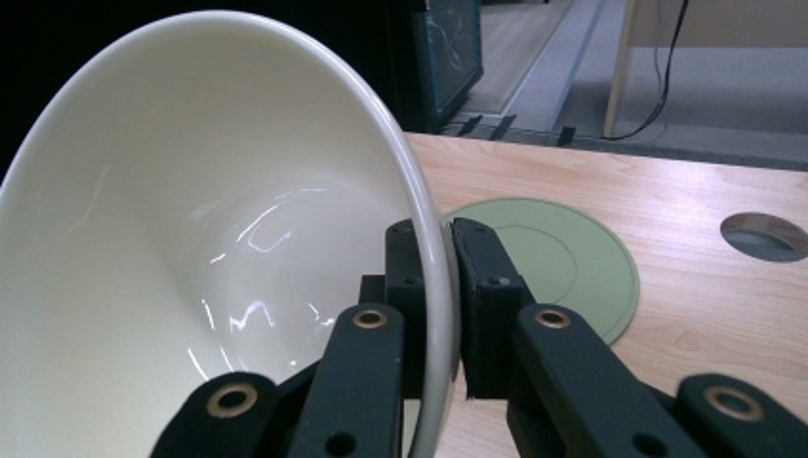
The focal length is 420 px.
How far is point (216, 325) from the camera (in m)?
0.166
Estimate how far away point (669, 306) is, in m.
0.255
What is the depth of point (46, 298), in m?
0.142
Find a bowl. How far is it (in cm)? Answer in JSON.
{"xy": [214, 178], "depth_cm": 16.5}
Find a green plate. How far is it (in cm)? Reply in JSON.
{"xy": [570, 256], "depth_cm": 29.2}
